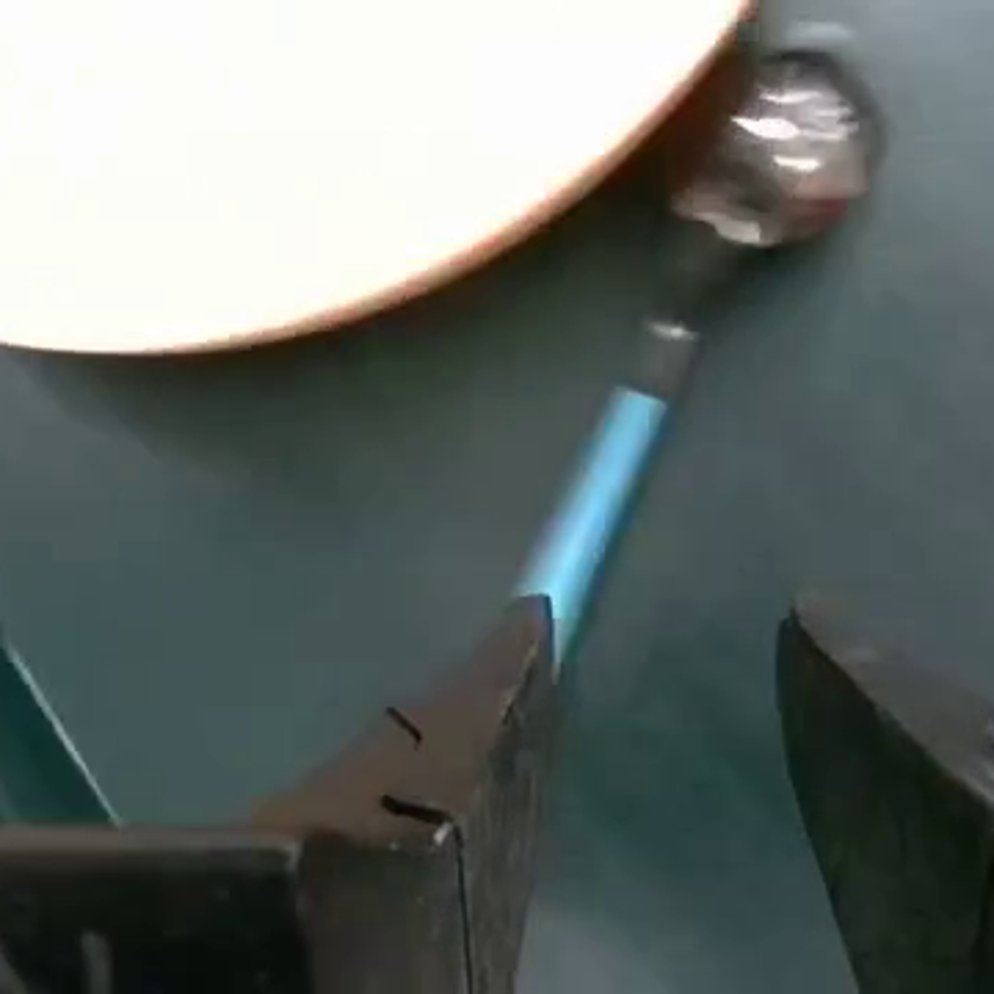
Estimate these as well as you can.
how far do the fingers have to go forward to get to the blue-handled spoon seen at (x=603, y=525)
5.3 cm
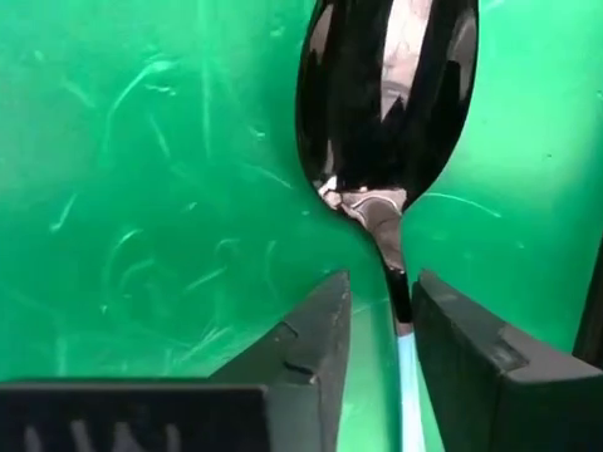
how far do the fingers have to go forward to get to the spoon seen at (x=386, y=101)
0.7 cm
